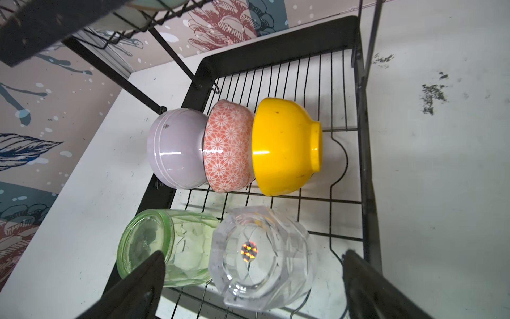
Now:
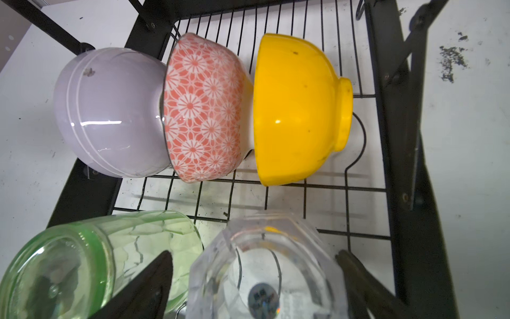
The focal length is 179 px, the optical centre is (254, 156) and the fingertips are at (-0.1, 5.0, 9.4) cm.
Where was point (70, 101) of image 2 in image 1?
[155, 141]
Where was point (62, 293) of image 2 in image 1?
[148, 244]
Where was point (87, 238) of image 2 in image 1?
[163, 216]
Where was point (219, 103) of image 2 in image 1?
[234, 142]
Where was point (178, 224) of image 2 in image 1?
[210, 220]
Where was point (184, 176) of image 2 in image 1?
[214, 187]
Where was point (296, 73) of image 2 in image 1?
[276, 124]
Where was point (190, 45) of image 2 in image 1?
[219, 109]
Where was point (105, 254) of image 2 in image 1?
[170, 226]
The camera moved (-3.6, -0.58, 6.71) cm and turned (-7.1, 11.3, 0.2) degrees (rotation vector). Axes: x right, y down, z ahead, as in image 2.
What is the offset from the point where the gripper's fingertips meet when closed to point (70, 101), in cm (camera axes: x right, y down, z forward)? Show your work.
Match in image 1: (155, 141)
Lens distortion: small
With the camera's turn undone = (155, 141) rotated by (7.1, -11.3, -0.2) degrees = (100, 115)
Shift in x = 100 - 70 = 30 px
Pixels from centre = 100 - 254 = -154 px
Depth = (focal length · move right - pixels from centre · move ahead) / shift = (179 · (-3.6) - (-154) · 6.71) / 30 = (-644.4 - (-1033.34)) / 30 = 388.94 / 30 = 13.0 cm
Right of the camera ≈ -13.4 cm
Down from the camera ≈ -3.7 cm
Offset = (right, down, depth) - fingertips = (-13.4, -3.7, 13.0) - (-0.1, 5.0, 9.4) = (-13.3, -8.7, 3.6) cm
If I closed now, would that point be between the fingertips? no
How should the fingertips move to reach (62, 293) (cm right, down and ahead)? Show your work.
Match in image 1: (148, 244)
Lens distortion: small
With the camera's turn undone = (148, 244) rotated by (7.1, -11.3, -0.2) degrees = (102, 229)
Shift in y = 229 - 293 = -64 px
Pixels from centre = 229 - 156 = 73 px
Depth = (focal length · move down - pixels from centre · move ahead) / shift = (179 · (-0.58) - 73 · 6.71) / (-64) = (-103.82 - 489.83) / (-64) = -593.65 / (-64) = 9.3 cm
Right of the camera ≈ -10.0 cm
Down from the camera ≈ 6.7 cm
Offset = (right, down, depth) - fingertips = (-10.0, 6.7, 9.3) - (-0.1, 5.0, 9.4) = (-9.9, 1.7, -0.1) cm
If I closed now, would that point be between the fingertips? no
